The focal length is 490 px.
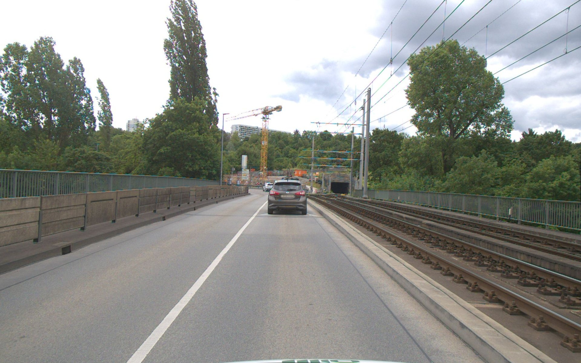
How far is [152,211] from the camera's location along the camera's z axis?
694 inches

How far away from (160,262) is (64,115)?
2567 inches

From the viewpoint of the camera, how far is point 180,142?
2089 inches

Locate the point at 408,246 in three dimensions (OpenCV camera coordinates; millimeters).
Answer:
(2614, 1490, 11309)

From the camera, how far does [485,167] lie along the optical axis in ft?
205

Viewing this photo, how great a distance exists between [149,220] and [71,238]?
531cm

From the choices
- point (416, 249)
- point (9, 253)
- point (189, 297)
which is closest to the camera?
point (189, 297)

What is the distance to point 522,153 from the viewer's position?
259ft

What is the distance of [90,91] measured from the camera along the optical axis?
70962 mm

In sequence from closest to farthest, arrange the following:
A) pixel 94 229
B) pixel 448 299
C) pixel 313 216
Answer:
pixel 448 299 → pixel 94 229 → pixel 313 216

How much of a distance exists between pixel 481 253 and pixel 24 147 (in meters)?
68.7

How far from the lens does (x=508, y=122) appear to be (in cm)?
7992

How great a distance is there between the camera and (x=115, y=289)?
6549 millimetres

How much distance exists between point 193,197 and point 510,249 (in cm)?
1712

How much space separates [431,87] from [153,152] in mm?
46447

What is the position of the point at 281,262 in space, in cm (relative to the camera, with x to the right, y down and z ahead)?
(-25, 149, 905)

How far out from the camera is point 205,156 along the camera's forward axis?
54854 millimetres

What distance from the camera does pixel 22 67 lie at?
65059 millimetres

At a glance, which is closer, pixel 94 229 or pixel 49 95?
pixel 94 229

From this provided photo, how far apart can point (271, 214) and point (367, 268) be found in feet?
43.1

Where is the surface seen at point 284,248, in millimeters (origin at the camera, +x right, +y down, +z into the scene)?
(-224, 1470, 10718)

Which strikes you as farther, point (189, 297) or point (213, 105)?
point (213, 105)
